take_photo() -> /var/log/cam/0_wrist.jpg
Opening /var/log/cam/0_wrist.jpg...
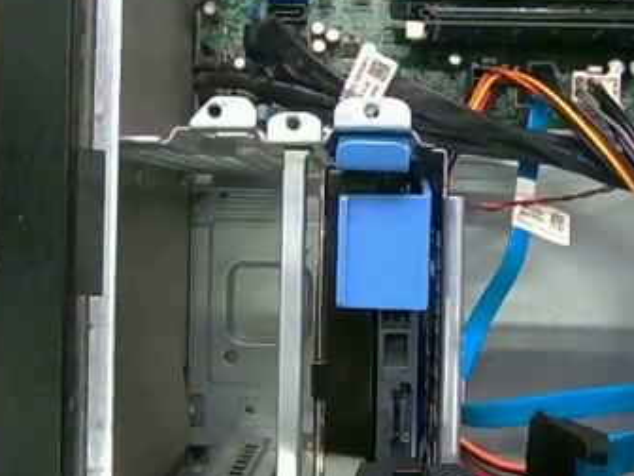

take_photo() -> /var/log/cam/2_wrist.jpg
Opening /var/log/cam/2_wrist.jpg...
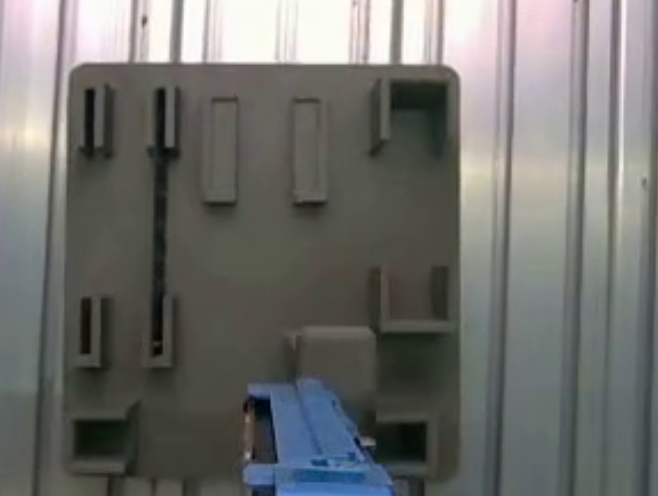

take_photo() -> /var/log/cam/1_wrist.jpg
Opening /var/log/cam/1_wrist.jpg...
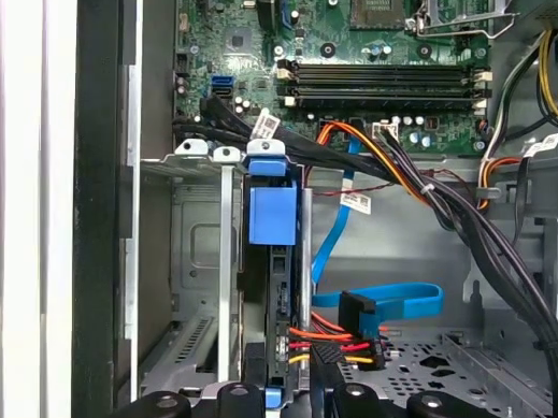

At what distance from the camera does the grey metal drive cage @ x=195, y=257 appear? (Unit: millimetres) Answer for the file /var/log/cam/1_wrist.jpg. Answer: It's roughly 346 millimeters from the lens.
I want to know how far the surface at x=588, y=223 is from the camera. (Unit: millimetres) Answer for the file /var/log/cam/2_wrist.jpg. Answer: That's 499 millimeters.
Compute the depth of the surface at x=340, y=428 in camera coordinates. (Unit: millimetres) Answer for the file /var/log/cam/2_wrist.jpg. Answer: Roughly 187 millimeters.
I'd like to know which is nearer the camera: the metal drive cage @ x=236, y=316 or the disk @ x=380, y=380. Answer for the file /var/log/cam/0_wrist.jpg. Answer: The disk is closer.
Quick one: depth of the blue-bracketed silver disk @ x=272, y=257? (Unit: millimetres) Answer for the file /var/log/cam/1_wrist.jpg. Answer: Roughly 202 millimeters from the viewpoint.
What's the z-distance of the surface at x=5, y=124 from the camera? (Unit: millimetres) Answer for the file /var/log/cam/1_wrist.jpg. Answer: It's about 354 millimeters away.
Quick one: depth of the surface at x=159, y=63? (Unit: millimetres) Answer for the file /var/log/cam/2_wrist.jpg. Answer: About 479 millimeters from the camera.
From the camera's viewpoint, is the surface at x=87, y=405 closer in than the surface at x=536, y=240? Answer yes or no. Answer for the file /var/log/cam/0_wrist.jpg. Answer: Yes.
